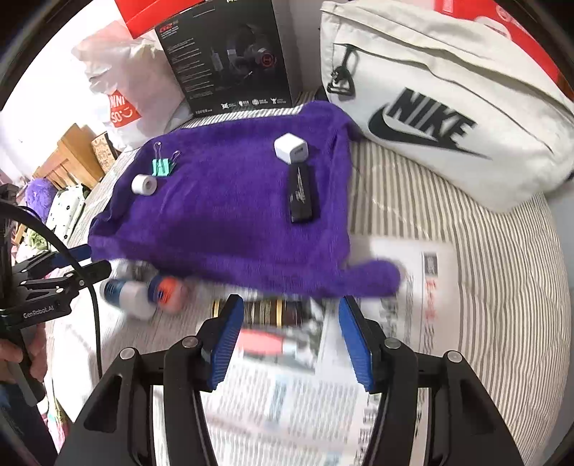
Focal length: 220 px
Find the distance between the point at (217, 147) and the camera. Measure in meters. About 0.292 meters.
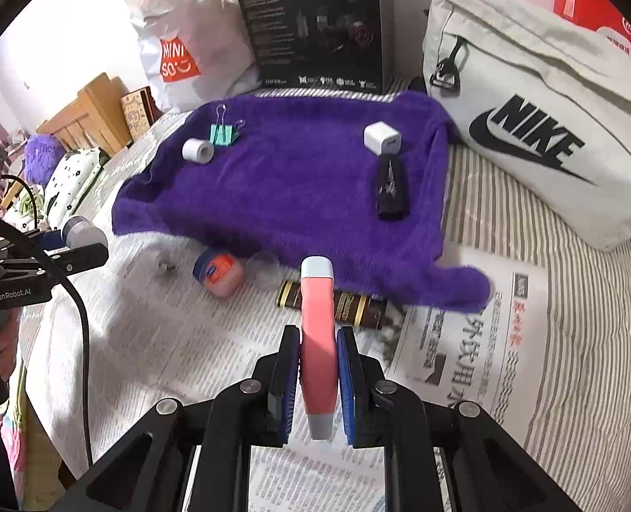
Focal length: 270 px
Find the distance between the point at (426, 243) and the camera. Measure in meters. About 0.171 meters.
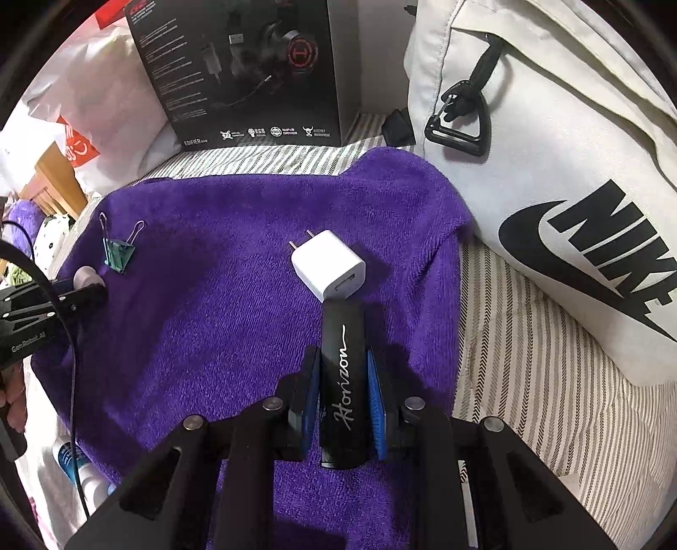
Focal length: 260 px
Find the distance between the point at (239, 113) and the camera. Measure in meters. About 0.200 meters.
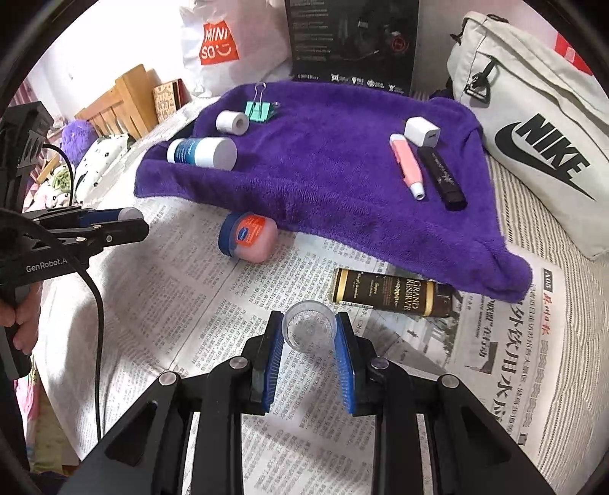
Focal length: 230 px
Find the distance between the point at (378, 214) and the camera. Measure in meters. About 0.129 meters.
